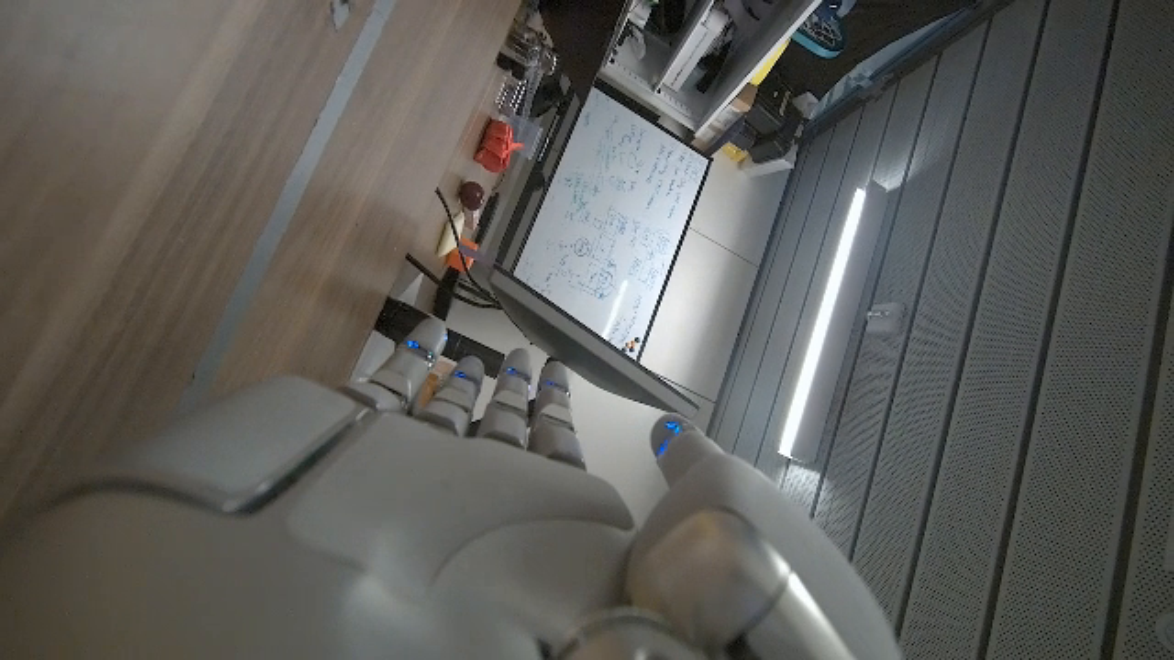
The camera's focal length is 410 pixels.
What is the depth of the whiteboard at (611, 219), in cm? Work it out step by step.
Real size ≈ 71.0 cm
Opposite edges: (547, 193), (676, 246)
Size in the image = √((676 - 547)² + (246 - 193)²) = 139 px
Distance from the camera = focal length · real size / size in the image = 410 · 71.0 / 139 = 209.4 cm
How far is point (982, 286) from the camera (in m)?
1.320
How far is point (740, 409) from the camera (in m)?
2.198
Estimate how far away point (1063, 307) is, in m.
1.114
